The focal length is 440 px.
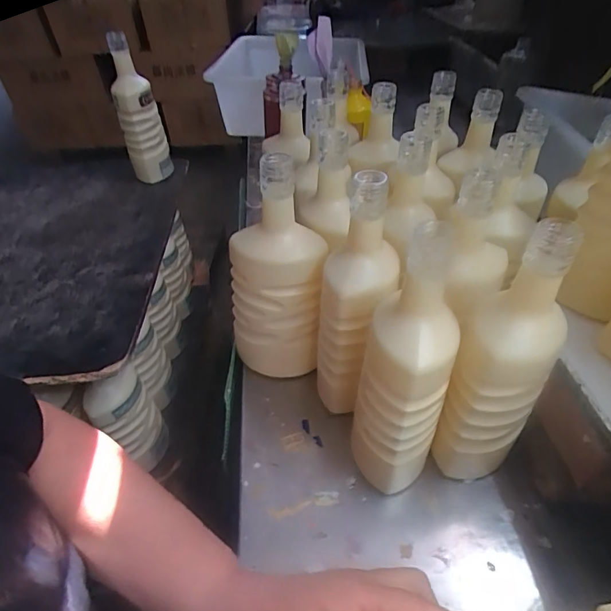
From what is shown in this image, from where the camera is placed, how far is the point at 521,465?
41.9cm

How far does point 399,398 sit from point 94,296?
45.4cm

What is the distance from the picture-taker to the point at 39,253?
68.3 centimetres

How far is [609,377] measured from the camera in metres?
0.36

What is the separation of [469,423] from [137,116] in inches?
26.41

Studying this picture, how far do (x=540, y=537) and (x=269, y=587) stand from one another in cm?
25.9

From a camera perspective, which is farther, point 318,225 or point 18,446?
point 318,225

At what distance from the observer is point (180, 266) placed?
0.88 metres

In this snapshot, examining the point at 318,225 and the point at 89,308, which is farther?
the point at 89,308

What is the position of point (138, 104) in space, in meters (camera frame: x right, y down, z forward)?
(-0.266, -0.321, 0.698)

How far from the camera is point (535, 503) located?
40.3 cm

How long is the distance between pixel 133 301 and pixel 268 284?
257 millimetres

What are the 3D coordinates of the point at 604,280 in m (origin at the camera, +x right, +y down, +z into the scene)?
(0.268, -0.022, 0.391)

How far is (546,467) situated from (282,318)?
0.927ft

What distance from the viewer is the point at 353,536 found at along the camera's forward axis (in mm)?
385

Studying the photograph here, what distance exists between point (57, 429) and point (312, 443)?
236 millimetres

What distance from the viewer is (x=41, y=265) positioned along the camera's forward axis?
2.154 ft

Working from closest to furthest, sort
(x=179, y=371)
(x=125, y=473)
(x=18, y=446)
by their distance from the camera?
(x=18, y=446), (x=125, y=473), (x=179, y=371)

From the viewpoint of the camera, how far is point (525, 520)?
395 millimetres

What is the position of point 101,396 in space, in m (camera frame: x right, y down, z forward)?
(-0.266, 0.118, 0.569)

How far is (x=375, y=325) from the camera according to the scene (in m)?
0.34

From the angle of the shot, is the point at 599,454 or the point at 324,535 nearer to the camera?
the point at 599,454

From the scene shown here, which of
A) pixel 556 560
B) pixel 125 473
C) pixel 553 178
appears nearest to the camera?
pixel 125 473
